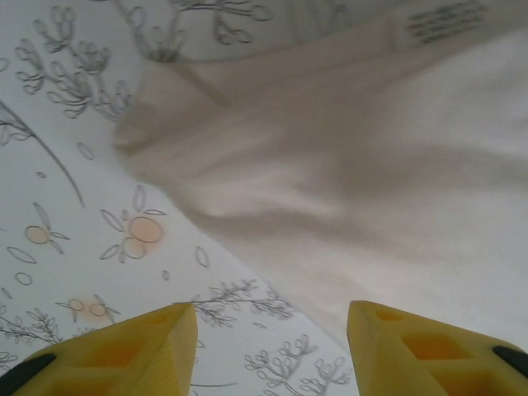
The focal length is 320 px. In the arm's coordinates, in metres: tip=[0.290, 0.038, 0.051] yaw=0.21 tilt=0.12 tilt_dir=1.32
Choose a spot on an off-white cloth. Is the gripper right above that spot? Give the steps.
Off-white cloth: pixel (356, 167)
Where the gripper would land: (266, 254)
Gap right in the picture ~ 0.032 m
Gap up in the picture ~ 0.036 m
Picture right, in the arm's axes = (cos(yaw), sin(yaw)) = (cos(0.21), sin(0.21)) = (0.978, 0.208)
Picture up, in the arm's axes = (-sin(yaw), cos(yaw)) = (-0.208, 0.978)
Move = gap right * picture right + gap up * picture up = 0.032 * (0.978, 0.208) + 0.036 * (-0.208, 0.978) = (0.024, 0.042) m
New position = tip + move = (0.290, 0.038) + (0.024, 0.042) = (0.314, 0.080) m
Distance to move = sqrt(0.024**2 + 0.042**2) = 0.048 m
Lined up (within 0.02 m)? 0.048 >= 0.02, so no
